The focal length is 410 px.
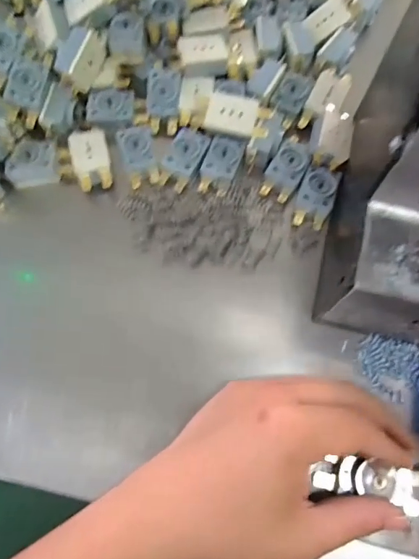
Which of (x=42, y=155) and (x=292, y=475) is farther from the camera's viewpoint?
(x=42, y=155)

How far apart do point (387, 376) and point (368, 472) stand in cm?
7.8

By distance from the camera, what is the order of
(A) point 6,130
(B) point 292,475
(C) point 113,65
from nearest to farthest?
(B) point 292,475 < (A) point 6,130 < (C) point 113,65

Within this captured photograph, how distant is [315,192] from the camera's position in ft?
1.020

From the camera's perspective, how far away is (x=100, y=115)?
33.4 cm

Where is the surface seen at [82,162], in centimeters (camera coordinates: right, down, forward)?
(-9.6, -8.8, 31.1)

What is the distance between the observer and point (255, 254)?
305 millimetres

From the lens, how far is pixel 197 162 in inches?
12.54

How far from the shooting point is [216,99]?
1.019 ft

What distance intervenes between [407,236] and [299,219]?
0.097m

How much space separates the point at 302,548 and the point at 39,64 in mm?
365

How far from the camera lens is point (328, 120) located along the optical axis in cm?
32.1

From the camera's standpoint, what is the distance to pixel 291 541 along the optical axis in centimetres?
20.0

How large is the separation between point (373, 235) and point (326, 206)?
87mm

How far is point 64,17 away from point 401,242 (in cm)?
31.0

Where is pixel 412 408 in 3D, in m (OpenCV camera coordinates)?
(0.134, 0.085, 0.275)

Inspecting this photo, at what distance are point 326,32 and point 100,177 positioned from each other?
23.0 centimetres

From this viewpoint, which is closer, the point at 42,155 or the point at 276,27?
the point at 42,155

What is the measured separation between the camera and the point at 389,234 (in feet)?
0.759

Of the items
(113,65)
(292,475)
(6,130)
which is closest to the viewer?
(292,475)

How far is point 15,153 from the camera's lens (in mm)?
314

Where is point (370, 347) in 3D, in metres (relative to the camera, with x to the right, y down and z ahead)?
(0.111, 0.047, 0.288)

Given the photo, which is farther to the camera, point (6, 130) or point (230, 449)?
point (6, 130)
